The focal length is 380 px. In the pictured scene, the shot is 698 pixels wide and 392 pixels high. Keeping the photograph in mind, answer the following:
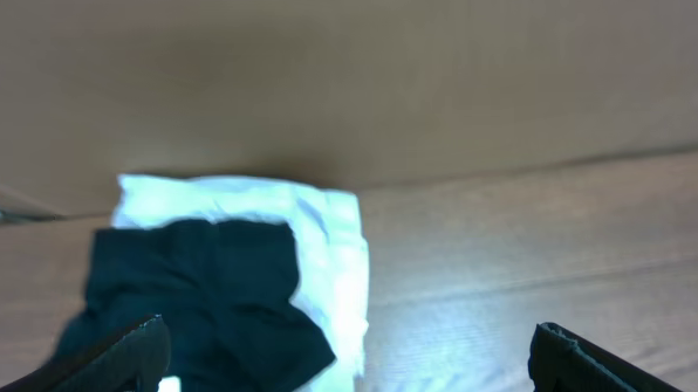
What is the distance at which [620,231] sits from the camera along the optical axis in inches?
20.09

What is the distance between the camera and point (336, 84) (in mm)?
334

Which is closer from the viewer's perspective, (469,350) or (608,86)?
(608,86)

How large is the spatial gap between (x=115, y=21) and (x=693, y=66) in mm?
520

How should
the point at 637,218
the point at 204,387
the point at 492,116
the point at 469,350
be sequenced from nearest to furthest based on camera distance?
the point at 204,387 → the point at 492,116 → the point at 469,350 → the point at 637,218

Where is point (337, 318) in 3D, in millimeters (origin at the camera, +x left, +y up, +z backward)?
(12, -131, -403)

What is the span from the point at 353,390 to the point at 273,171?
0.27m

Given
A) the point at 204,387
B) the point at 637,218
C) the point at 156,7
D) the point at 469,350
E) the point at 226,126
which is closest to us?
the point at 156,7

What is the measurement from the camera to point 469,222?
0.52 metres

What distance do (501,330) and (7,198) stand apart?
0.61 m

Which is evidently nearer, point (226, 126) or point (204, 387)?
point (204, 387)

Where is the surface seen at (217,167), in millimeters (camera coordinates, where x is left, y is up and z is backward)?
(152, 32, -441)

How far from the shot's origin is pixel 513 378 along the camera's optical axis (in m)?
0.43

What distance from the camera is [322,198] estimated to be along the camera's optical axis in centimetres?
42.1

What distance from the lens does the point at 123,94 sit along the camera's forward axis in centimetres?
31.0

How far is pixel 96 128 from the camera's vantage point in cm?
34.6

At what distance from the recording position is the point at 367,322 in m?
0.46

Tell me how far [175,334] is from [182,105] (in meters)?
0.20

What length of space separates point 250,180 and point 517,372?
37.5 centimetres

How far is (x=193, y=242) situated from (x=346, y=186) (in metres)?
0.23

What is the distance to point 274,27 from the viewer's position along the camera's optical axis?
269 millimetres

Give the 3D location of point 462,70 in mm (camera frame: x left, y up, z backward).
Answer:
(-100, 111, -338)

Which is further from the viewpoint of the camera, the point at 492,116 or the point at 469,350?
the point at 469,350
